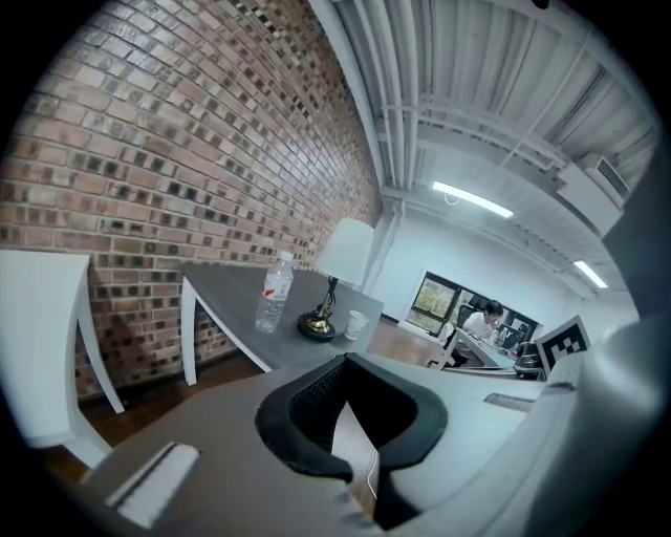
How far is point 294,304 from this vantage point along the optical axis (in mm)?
647

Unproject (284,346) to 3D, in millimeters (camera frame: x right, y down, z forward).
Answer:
(-142, 200, 376)

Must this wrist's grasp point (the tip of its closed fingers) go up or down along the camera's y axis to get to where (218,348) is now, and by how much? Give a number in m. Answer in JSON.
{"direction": "down", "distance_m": 0.464}

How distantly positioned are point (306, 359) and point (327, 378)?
33.8cm

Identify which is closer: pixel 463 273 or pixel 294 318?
pixel 294 318

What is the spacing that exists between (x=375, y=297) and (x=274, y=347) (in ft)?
10.073

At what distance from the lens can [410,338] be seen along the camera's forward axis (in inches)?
111.26

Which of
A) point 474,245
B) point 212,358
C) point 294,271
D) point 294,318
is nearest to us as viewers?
point 294,318

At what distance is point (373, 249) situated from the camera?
11.055 feet

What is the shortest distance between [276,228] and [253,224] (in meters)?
0.180

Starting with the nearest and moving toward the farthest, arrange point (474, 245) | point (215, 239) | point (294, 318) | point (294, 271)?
point (294, 318) < point (215, 239) < point (294, 271) < point (474, 245)

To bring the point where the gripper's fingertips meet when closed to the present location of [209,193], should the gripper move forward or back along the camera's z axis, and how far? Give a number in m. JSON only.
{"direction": "forward", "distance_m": 0.413}

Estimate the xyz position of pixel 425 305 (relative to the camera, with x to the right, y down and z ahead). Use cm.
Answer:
(184.9, 77.2, 311.7)

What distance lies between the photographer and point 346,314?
0.773 meters

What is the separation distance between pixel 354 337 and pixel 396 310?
291.4 centimetres

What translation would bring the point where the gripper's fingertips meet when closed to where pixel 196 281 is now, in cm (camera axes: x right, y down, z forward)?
(-53.3, -1.0, 35.5)

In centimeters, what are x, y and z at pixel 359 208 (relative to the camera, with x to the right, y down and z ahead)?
(27.1, -84.1, 205.8)

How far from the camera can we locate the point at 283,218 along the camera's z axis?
992mm

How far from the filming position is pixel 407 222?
3.063 meters

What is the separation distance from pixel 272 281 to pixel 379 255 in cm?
295.4

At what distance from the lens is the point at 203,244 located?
592mm

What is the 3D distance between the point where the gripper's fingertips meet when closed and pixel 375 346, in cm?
234.9

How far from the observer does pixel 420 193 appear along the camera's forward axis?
2.447m

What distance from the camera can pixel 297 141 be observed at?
2.574ft

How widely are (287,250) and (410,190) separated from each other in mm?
2461

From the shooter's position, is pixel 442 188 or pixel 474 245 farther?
pixel 474 245
